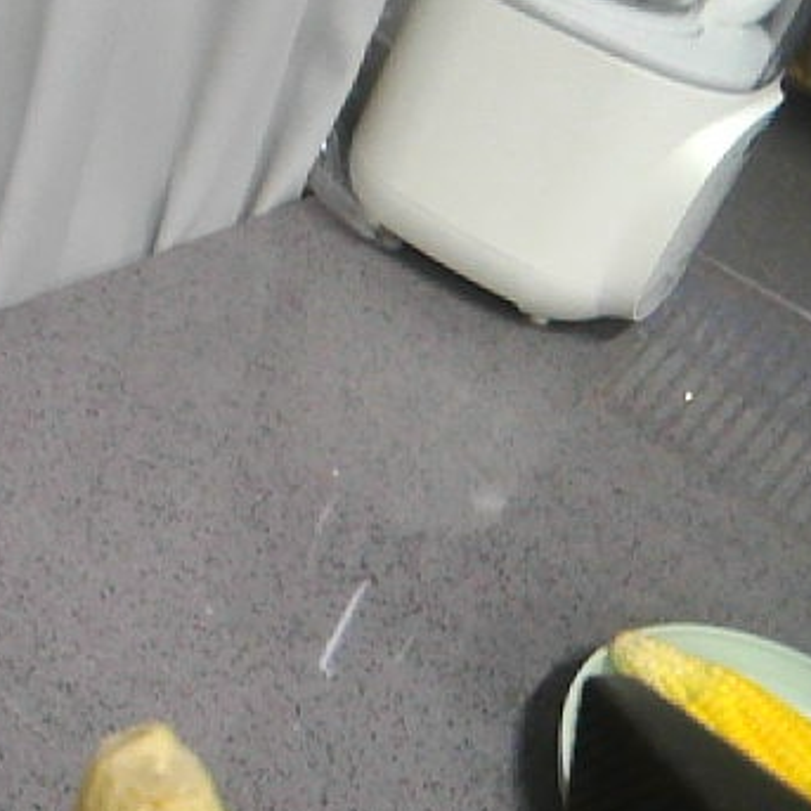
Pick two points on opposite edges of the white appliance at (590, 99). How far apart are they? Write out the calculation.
Actual size ≈ 19.7 cm
Edge pixels: (405, 18), (738, 164)
Size in the image = √((738 − 405)² + (164 − 18)²) = 364 px
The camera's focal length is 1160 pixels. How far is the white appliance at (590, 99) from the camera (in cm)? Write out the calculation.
Depth = focal length × actual size ÷ size in the image = 1160 × 19.7 ÷ 364 = 62.8 cm
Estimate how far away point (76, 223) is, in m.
0.567
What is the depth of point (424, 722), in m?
0.432
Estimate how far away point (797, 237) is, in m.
0.925
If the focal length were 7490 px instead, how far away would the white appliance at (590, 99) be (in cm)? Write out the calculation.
Depth = focal length × actual size ÷ size in the image = 7490 × 19.7 ÷ 364 = 405.4 cm
